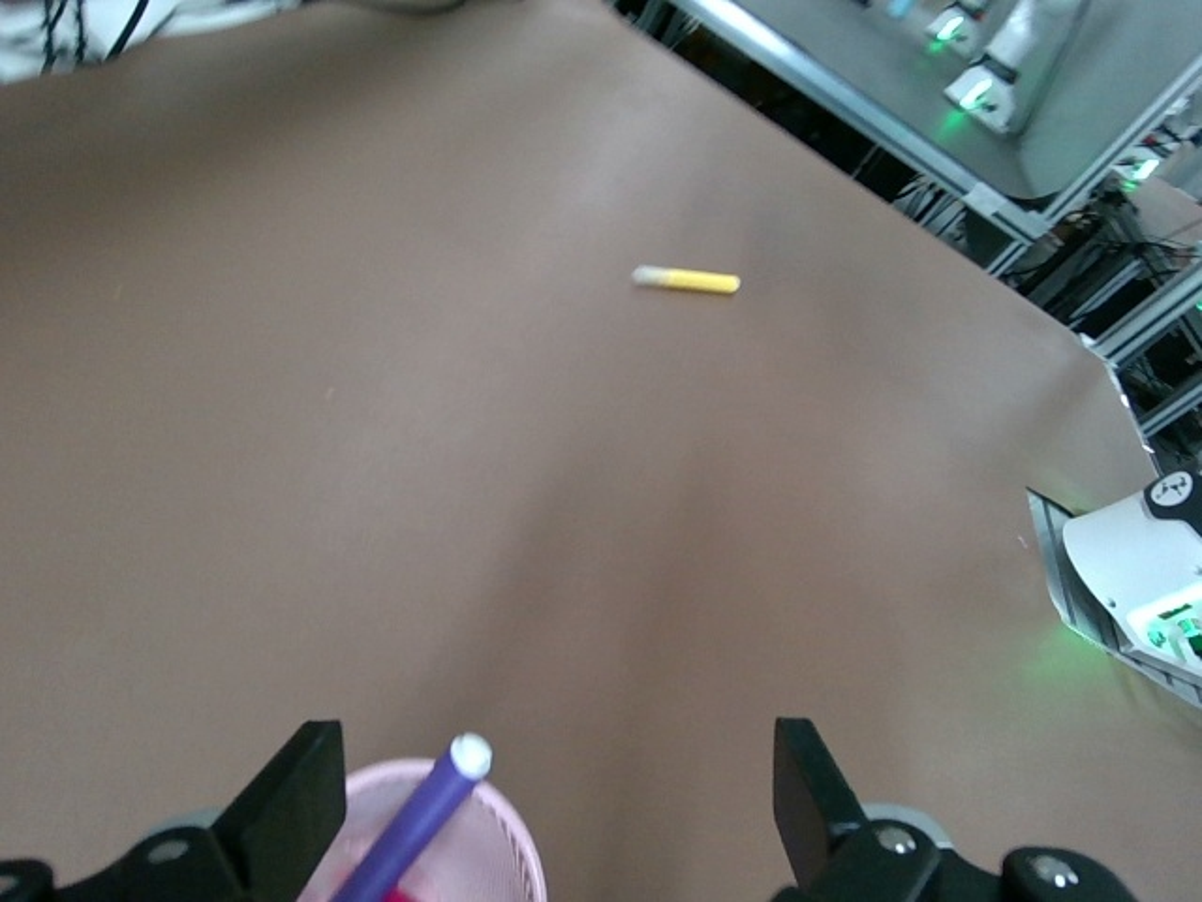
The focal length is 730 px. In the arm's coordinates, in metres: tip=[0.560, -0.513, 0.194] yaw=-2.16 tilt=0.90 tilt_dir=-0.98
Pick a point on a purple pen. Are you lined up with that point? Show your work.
Purple pen: pixel (464, 762)
Where the gripper would land if lowered vertically: (414, 867)
Offset right in the image ≈ -0.003 m
Offset up in the image ≈ 0.016 m
Image right, in the arm's axes = (cos(yaw), sin(yaw)) = (cos(-2.16), sin(-2.16)) = (-0.556, -0.831)
Image up, in the arm's axes = (-sin(yaw), cos(yaw)) = (0.831, -0.556)
Move = offset right × image right + offset up × image up = -0.003 × (-0.556, -0.831) + 0.016 × (0.831, -0.556) = (0.015, -0.006) m
Target = tip + move = (0.560, -0.513) + (0.015, -0.006) = (0.575, -0.519) m
Length of the move = √(0.015² + (-0.006)²) = 0.016 m
Lined up (within 0.02 m)? 0.016 < 0.02, so yes
